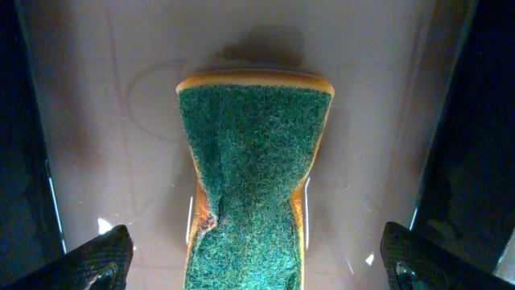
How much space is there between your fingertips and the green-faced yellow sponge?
46 mm
